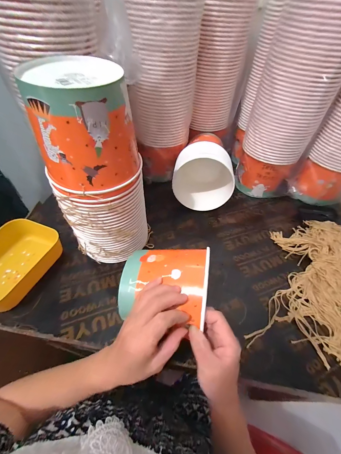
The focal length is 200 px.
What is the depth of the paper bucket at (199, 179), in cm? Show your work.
Opposite edges: (202, 139), (202, 211)
True size ~ 21.2 cm
Size in the image = 211 - 139 = 72 px
Distance = focal length * true size / size in the image = 200 * 21.2 / 72 = 58.9 cm
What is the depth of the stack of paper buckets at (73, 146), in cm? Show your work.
Opposite edges: (58, 56), (125, 261)
True size ~ 40.6 cm
Size in the image = sqrt((125 - 58)**2 + (261 - 56)**2) = 216 px
Distance = focal length * true size / size in the image = 200 * 40.6 / 216 = 37.6 cm
